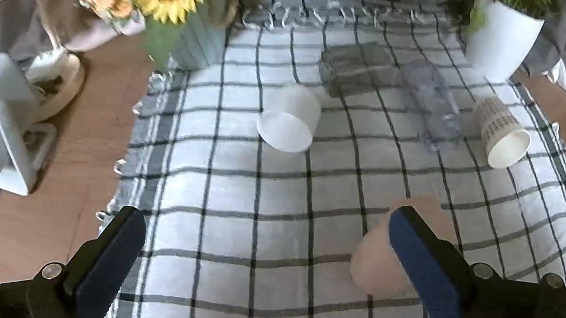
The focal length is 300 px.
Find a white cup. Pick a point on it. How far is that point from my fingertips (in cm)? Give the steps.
Where the fingertips would meet: at (266, 201), depth ≈ 13.1 cm
White cup: at (287, 124), depth ≈ 34.2 cm
Ahead = object depth - fingertip depth = 34.2 - 13.1 = 21.1 cm
Right of the fingertips ≈ 2.4 cm
Down from the fingertips ≈ -3.4 cm
Distance = √(ahead² + right² + down²) = √(21.1² + 2.4² + (-3.4)²) = 21.5 cm
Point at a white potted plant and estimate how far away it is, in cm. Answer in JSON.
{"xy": [489, 45], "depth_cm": 40.0}
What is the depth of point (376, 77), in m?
0.440
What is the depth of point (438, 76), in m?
0.353
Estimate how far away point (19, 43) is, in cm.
58.1
